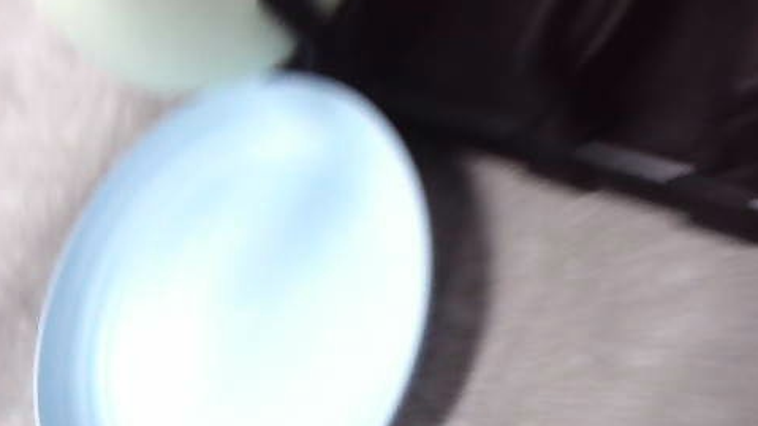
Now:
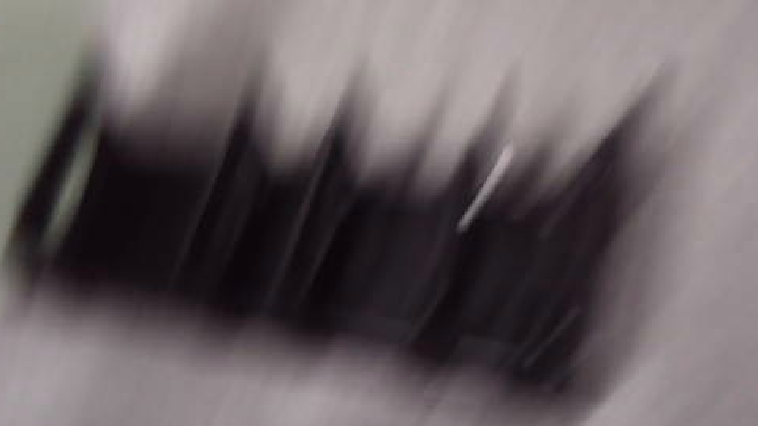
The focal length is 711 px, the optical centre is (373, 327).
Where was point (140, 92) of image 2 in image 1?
out of view
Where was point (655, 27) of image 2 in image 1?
out of view
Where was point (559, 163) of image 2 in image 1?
out of view
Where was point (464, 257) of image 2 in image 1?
out of view
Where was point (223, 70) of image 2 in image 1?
out of view
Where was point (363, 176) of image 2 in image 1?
out of view
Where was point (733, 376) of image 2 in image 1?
out of view
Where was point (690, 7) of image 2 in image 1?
out of view
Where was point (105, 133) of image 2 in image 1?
out of view
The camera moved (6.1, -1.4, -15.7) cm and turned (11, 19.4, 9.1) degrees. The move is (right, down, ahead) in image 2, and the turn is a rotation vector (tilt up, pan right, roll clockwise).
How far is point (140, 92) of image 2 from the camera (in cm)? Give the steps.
Same point in image 1: out of view, so can't triangulate
Depth by eye ~ 51.2 cm
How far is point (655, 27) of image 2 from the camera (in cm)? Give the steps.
Same point in image 1: out of view, so can't triangulate
Depth by eye ~ 41.3 cm
